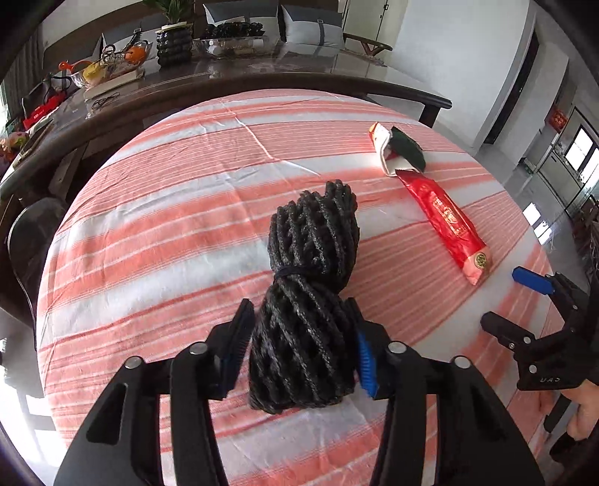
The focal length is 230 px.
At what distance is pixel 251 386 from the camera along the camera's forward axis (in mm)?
84

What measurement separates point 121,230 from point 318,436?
0.639ft

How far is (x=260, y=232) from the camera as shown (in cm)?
15.8

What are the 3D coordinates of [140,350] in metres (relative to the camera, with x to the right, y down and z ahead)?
(-0.092, 0.058, 0.100)

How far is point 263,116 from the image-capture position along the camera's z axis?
263mm

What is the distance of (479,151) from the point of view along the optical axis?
1755mm

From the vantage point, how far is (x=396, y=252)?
0.166 m

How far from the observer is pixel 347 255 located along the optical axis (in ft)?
0.370

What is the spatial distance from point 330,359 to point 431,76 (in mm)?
2908

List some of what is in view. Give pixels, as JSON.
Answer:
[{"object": "black foam net", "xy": [307, 299]}]

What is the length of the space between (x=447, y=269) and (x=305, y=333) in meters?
0.145

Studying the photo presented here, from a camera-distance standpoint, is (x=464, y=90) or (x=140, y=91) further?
(x=464, y=90)

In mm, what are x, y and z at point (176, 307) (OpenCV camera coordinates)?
(-73, 34, 120)

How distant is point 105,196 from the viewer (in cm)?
15.8

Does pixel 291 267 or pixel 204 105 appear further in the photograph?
pixel 204 105

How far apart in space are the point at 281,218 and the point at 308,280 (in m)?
0.040

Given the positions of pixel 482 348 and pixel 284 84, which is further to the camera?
pixel 284 84

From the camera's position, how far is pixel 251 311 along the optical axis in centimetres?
10.8
